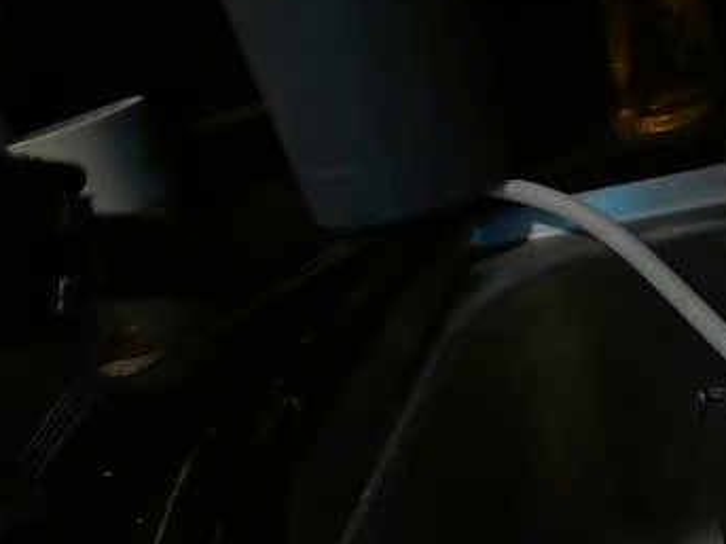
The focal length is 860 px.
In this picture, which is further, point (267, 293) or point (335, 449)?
point (267, 293)

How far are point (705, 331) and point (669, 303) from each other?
0.022m

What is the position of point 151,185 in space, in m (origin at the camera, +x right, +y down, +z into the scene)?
(-0.122, -0.052, 0.513)

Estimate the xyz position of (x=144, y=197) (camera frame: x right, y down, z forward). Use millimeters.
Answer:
(-125, -44, 511)

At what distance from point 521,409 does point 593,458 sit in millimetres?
54

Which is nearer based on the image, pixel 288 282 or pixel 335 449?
pixel 335 449

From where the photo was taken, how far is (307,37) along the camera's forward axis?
375 millimetres

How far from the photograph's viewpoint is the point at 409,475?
0.298 metres

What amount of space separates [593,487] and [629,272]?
0.348 ft

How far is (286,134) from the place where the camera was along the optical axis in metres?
0.414

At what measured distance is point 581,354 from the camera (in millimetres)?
383

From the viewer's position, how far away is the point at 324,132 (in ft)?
1.292

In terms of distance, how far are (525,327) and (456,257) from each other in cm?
5.3

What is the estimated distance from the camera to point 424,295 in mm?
375

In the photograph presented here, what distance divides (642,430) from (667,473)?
30 mm

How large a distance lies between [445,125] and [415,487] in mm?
171

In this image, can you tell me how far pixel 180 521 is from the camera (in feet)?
0.258

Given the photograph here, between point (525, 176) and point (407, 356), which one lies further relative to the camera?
point (525, 176)

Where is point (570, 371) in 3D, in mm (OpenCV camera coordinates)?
(96, 45, 383)

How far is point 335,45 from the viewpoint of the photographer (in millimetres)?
373

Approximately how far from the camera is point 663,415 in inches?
15.51
